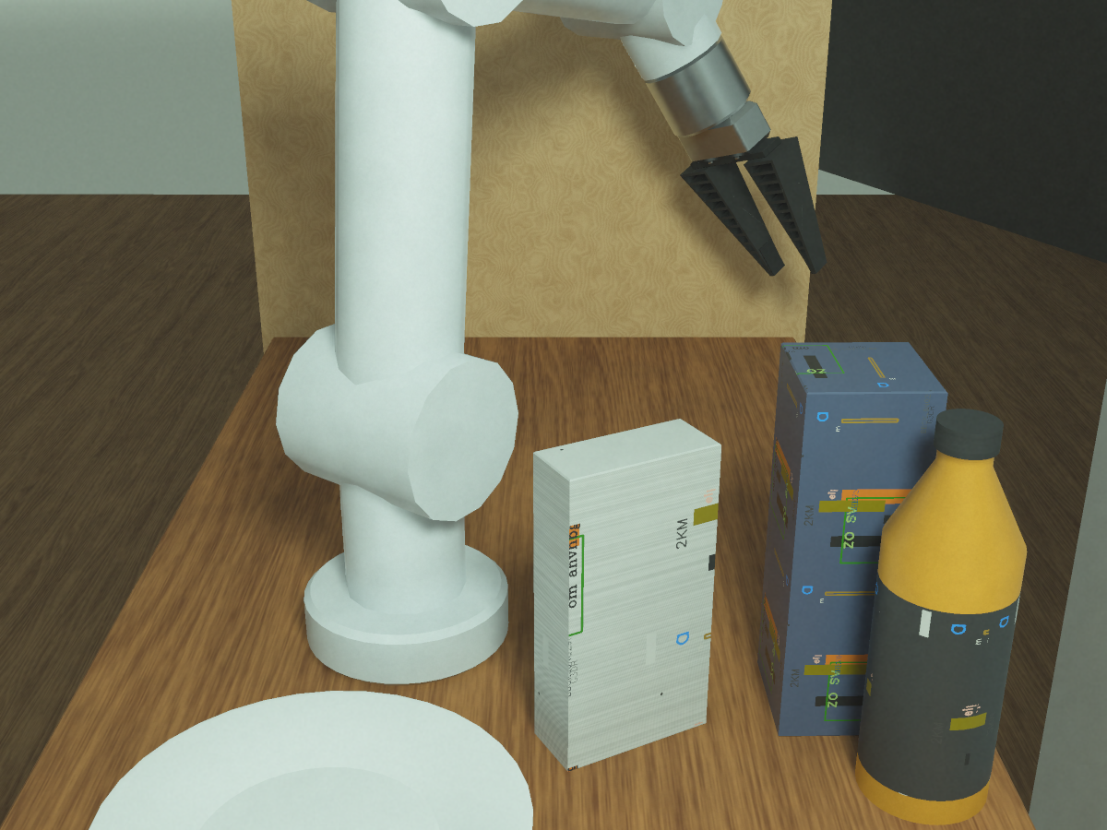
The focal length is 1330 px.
straight-line distance the box near (623, 588) to point (1095, 33) ... 4.084 metres
nearer the camera, point (962, 206) or the bottle near (942, 632) ... the bottle near (942, 632)
dist point (404, 729) to the bottle near (942, 632) ... 0.287 metres
depth difference (point (704, 180) farther than the box near (623, 588)) ... 0.464 metres
point (446, 744) depth ... 0.703 metres
point (404, 729) observed depth ... 0.716 metres
